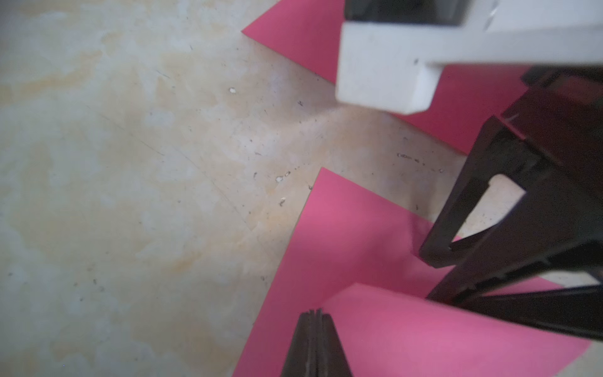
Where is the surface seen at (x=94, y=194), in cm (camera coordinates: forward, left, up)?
(11.4, 11.5, 0.0)

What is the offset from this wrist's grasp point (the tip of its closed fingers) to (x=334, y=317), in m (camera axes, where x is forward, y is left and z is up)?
(0.015, -0.015, -0.009)

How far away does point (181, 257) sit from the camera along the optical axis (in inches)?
4.51

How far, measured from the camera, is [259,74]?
138 millimetres

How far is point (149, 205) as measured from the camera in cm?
11.7

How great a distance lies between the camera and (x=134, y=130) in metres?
0.123

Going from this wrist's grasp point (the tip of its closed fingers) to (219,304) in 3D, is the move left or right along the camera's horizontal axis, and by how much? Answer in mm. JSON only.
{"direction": "left", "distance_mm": 46}

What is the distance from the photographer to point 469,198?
10.8 centimetres

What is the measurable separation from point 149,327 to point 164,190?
0.066 m

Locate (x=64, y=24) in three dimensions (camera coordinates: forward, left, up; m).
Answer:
(0.127, 0.146, 0.097)

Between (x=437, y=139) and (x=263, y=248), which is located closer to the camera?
(x=263, y=248)

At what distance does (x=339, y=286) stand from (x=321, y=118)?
98 millimetres

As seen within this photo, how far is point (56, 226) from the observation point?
11.0 cm

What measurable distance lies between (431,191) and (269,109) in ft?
0.386

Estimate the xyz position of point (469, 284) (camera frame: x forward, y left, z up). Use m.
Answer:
(0.080, -0.062, -0.032)

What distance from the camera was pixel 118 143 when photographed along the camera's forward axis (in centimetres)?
12.0

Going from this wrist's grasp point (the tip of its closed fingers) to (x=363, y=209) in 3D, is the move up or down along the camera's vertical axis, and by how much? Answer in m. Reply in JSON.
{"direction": "up", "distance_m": 0.042}

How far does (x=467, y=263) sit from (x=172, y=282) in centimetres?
13.8

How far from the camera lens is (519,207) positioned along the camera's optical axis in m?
0.063

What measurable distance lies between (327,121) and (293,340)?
0.115 metres

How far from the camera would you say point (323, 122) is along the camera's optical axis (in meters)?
0.138

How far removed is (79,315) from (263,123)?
0.133 m

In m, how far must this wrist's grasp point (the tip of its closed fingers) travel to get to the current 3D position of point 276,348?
0.034

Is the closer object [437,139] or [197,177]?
[197,177]

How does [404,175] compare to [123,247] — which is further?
[404,175]
